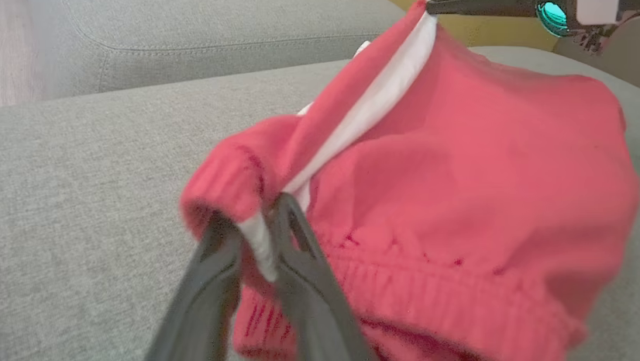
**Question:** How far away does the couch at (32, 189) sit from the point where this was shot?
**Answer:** Around 15.1 cm.

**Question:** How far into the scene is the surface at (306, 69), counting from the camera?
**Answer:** Around 32.2 cm.

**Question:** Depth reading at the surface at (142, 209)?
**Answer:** Around 15.7 cm.

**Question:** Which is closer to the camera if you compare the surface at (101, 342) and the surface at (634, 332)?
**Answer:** The surface at (101, 342).

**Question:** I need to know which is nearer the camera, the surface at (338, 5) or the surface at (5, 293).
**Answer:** The surface at (5, 293).

